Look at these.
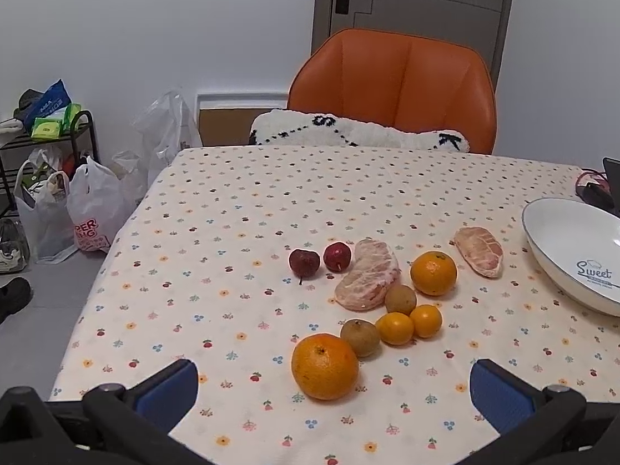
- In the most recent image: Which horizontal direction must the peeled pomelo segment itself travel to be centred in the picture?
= left
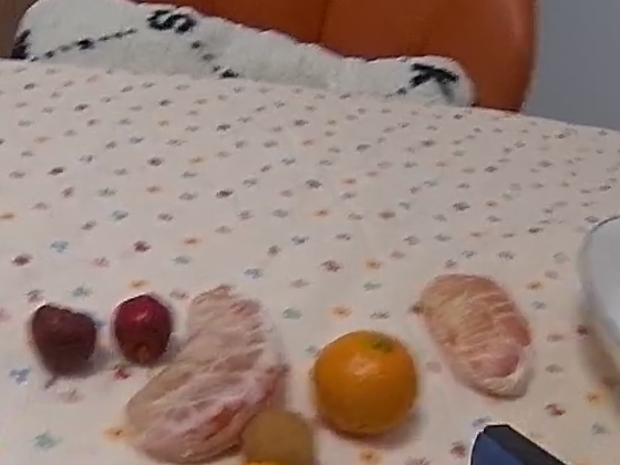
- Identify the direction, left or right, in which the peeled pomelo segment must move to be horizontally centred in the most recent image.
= right
